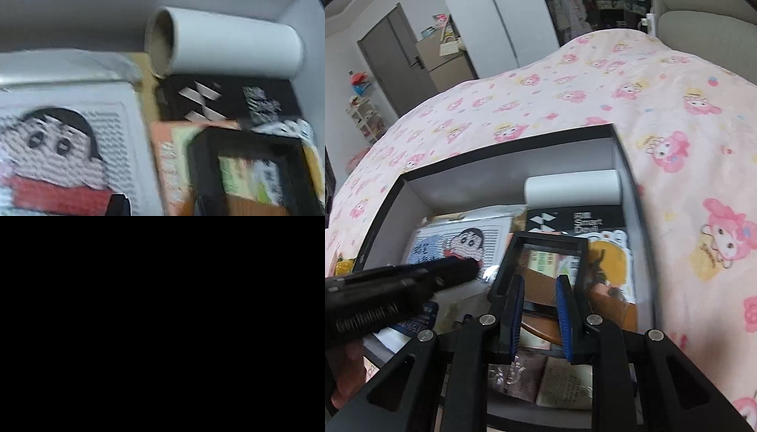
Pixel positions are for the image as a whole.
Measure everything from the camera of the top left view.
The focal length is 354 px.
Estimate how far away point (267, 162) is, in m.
0.20
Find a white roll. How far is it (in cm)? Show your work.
Location: (232, 40)
Edge pixels: (224, 75), (225, 14)
Span in the image = √((225 − 224)² + (75 − 14)²) = 61 px
Actual span ≈ 3.7 cm
Distance from the camera = focal length × actual span ÷ span in the image = 354 × 3.7 ÷ 61 = 21.5 cm
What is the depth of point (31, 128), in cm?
15.4
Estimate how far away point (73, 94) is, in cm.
17.1
